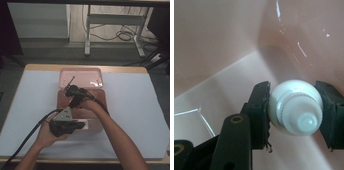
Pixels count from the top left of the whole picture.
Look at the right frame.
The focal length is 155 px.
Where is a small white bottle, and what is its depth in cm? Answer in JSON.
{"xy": [296, 101], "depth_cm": 7.7}
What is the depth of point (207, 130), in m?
0.14
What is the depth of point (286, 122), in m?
0.08
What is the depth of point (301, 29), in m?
0.16
